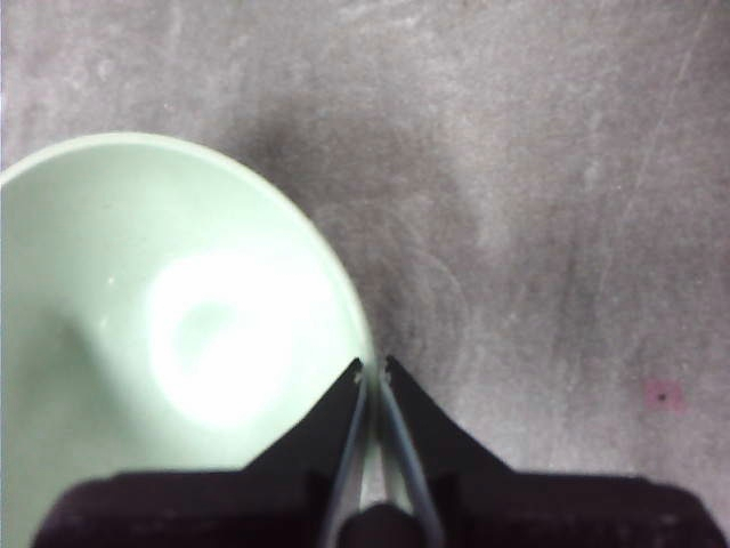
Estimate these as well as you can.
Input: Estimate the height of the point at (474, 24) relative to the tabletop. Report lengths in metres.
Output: 0.000
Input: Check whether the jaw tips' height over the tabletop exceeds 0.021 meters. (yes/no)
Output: Yes.
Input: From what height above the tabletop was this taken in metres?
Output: 0.173
